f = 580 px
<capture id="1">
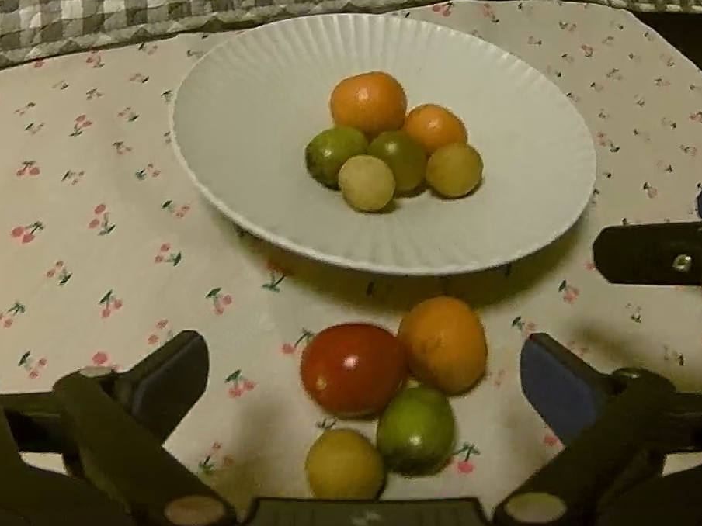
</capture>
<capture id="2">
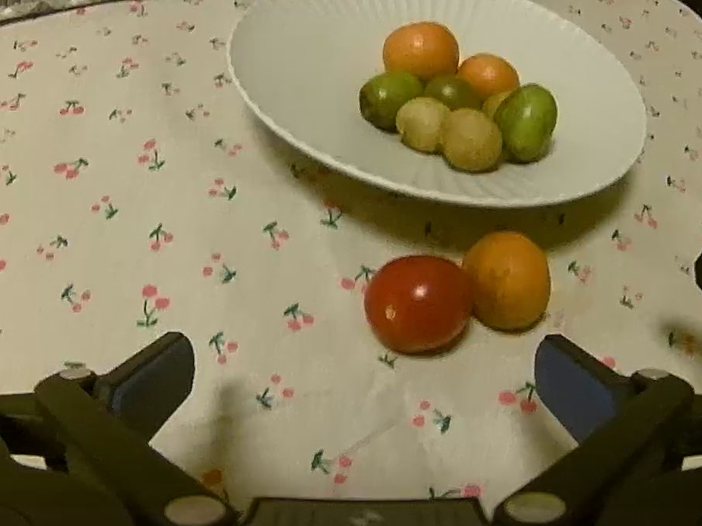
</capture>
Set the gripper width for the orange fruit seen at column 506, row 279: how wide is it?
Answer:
About 29 millimeters
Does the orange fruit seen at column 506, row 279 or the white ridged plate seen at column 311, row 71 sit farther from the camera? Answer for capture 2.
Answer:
The white ridged plate
